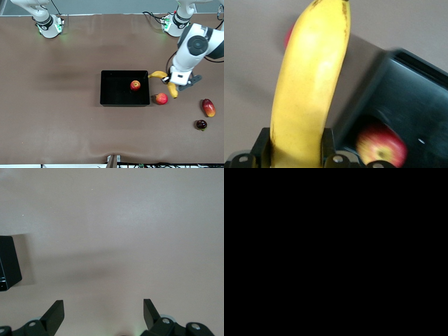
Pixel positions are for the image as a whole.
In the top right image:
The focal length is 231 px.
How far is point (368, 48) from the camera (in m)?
0.40
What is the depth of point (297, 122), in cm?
13.5
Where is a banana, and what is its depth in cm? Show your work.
Pixel: (309, 89)
Opposite edges: (276, 88), (332, 99)
Span in the image = sqrt((332 - 276)^2 + (99 - 88)^2) = 57 px
Actual span: about 3.4 cm
Distance = focal length * actual span / span in the image = 231 * 3.4 / 57 = 13.8 cm
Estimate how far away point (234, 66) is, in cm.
41.7
